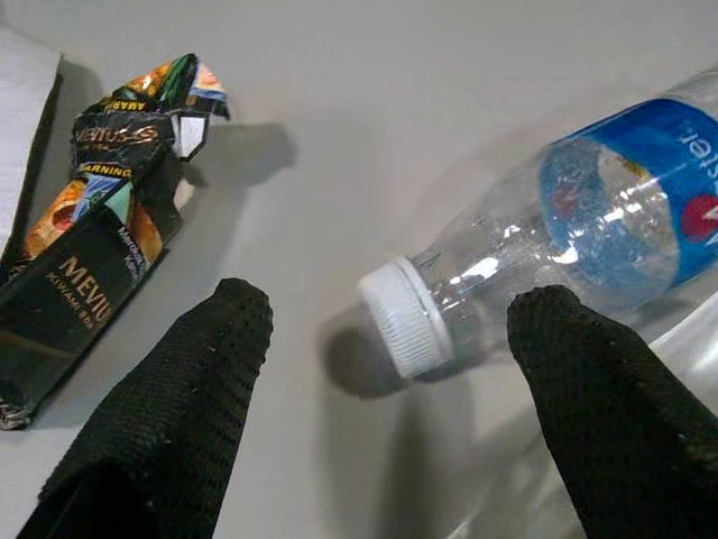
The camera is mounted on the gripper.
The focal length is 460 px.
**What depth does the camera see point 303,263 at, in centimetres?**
17.2

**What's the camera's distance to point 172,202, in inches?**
6.5

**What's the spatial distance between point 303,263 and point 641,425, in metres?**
0.128

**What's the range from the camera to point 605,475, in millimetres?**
68

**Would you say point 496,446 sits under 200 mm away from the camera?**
Yes.

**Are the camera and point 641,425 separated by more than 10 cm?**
No.

